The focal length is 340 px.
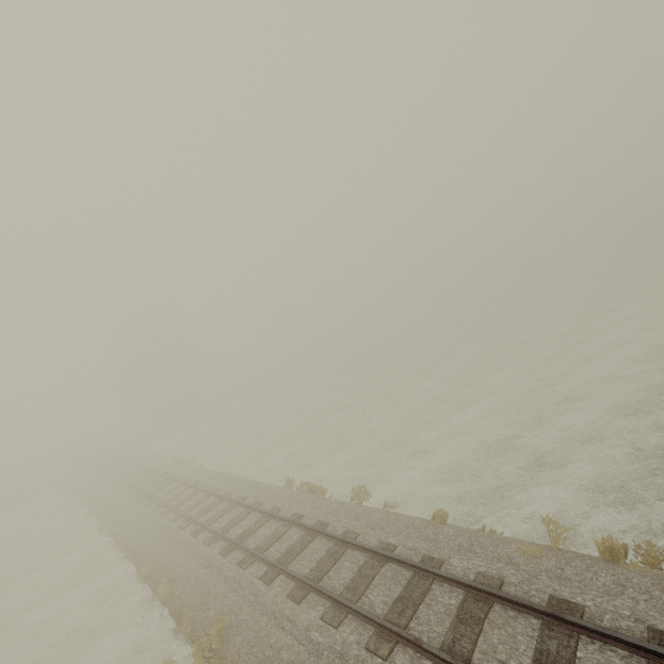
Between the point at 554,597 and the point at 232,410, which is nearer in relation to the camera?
the point at 554,597

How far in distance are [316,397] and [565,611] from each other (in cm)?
2918

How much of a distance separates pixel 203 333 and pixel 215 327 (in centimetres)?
371

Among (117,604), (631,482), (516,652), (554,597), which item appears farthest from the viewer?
(117,604)

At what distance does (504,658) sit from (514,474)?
7.11 meters

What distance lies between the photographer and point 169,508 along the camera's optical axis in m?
17.2

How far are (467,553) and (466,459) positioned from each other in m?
6.21

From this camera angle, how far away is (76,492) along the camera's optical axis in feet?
99.1

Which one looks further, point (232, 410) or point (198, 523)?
point (232, 410)

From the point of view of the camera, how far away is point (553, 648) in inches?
223

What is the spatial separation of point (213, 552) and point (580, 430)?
14402 millimetres

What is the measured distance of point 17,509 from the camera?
3300cm

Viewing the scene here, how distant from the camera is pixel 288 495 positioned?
576 inches

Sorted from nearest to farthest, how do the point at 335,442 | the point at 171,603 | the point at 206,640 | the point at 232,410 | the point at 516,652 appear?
the point at 516,652 → the point at 206,640 → the point at 171,603 → the point at 335,442 → the point at 232,410

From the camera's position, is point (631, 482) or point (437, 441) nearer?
point (631, 482)

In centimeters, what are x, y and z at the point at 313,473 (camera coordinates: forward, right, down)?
(1832, -97, 764)

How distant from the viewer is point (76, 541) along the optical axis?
21.2 m

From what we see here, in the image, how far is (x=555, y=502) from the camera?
10.1m

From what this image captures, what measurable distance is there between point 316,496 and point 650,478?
10.8m

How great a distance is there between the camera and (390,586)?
8.09 m
